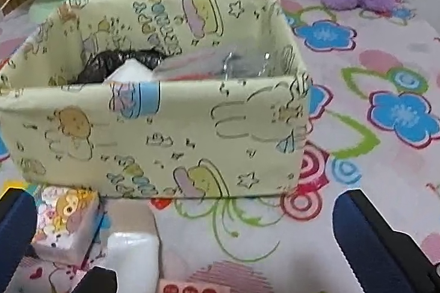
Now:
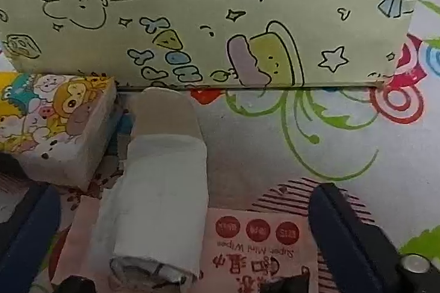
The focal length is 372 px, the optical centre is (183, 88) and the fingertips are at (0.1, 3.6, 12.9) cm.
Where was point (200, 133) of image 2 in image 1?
[155, 231]
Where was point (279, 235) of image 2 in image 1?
out of view
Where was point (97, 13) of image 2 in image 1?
[86, 151]
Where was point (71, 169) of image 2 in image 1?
[71, 254]
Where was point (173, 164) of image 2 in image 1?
[136, 252]
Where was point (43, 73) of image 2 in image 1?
[47, 185]
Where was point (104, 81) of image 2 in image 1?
[90, 194]
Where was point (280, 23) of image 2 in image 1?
[208, 160]
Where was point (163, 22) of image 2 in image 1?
[130, 159]
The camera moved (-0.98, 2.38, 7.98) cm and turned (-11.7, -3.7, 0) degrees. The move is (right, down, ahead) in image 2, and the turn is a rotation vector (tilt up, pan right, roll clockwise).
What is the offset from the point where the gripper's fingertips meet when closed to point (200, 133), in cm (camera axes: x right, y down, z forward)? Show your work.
Same point in image 1: (155, 231)
Lens distortion: too large to triangulate
Estimated depth ~ 15.3 cm
Right of the camera = (x - centre x) * depth / focal length = (200 - 183) * 15.3 / 372 = 0.7 cm
Down from the camera = (y - centre y) * depth / focal length = (133 - 88) * 15.3 / 372 = 1.9 cm
Offset = (right, down, depth) - fingertips = (0.7, 1.9, 15.3) - (0.1, 3.6, 12.9) = (0.6, -1.7, 2.4) cm
Is that point where the fingertips would close? no
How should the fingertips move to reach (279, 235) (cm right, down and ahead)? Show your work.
Same point in image 1: out of view, so can't triangulate
Estimated depth ~ 11.9 cm
Right of the camera ~ 3.3 cm
Down from the camera ~ 5.1 cm
Offset = (right, down, depth) - fingertips = (3.3, 5.1, 11.9) - (0.1, 3.6, 12.9) = (3.2, 1.5, -1.0) cm
Is that point where the fingertips would close? maybe
